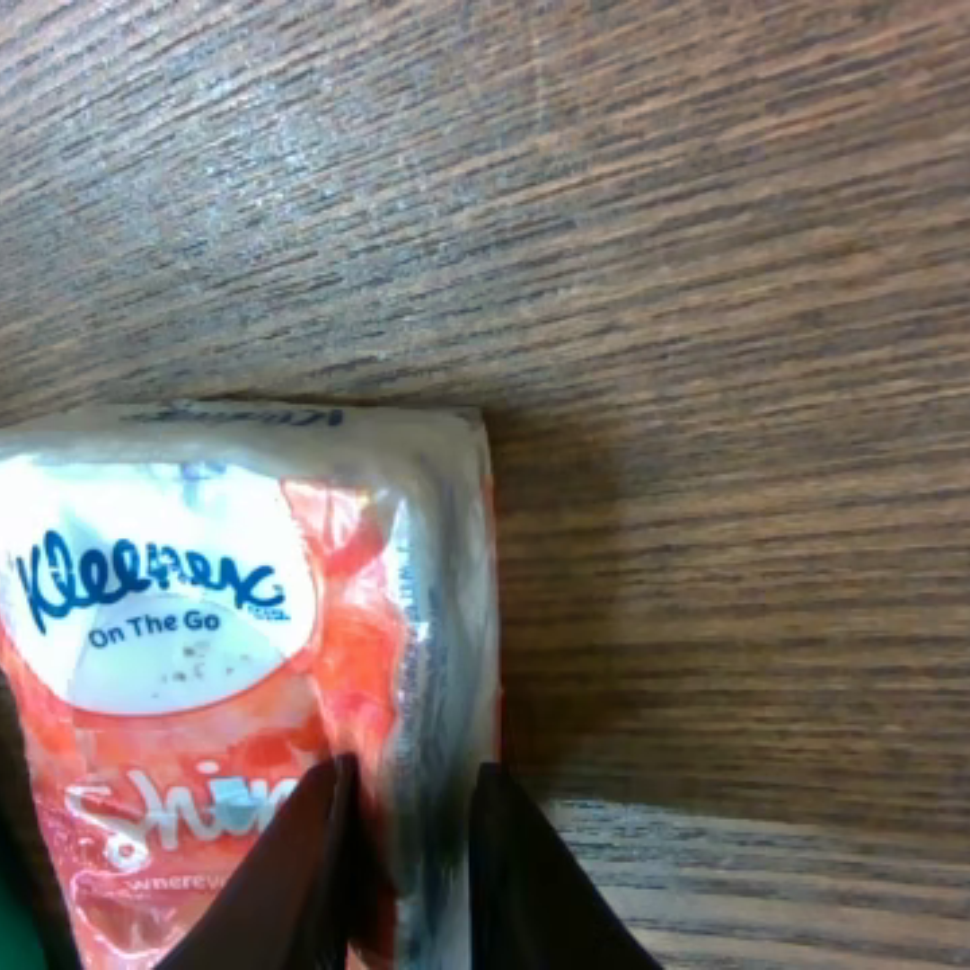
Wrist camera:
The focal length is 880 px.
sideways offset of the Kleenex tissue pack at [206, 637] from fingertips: Left 2.0 centimetres.
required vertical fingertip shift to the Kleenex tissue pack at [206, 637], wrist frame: Up 2.3 centimetres.
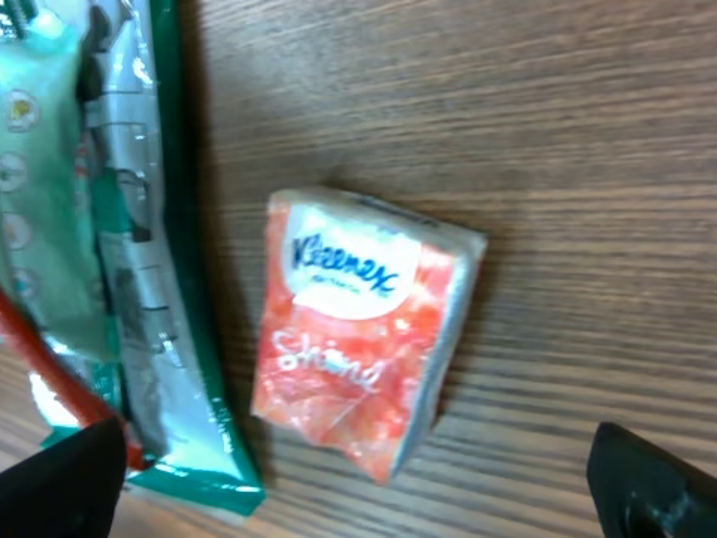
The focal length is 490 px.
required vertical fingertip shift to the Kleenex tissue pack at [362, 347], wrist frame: Up 0.1 centimetres.
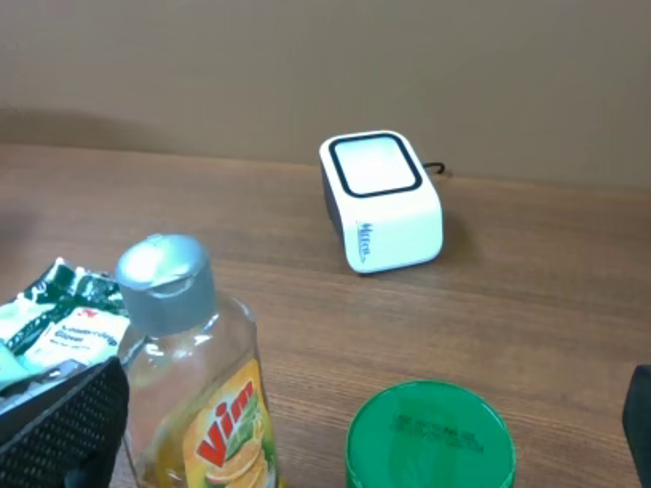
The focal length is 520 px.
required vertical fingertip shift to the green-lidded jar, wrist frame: Down 9.9 centimetres.
